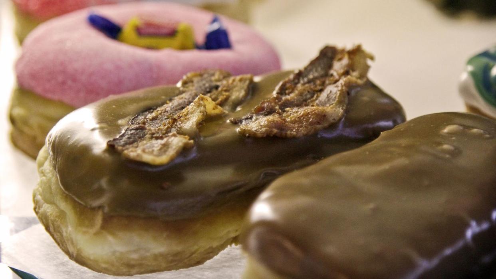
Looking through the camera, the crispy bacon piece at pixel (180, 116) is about 23.6 centimetres away.
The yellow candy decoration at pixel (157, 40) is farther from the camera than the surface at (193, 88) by 9.1 centimetres.
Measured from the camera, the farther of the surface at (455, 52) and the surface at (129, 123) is the surface at (455, 52).
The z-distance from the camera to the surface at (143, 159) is 21.7 centimetres.
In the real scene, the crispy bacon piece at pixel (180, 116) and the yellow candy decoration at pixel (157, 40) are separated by 12.2 centimetres, point to point.
